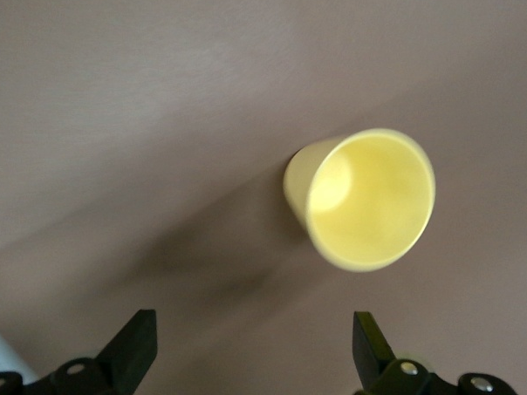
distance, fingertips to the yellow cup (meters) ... 0.128
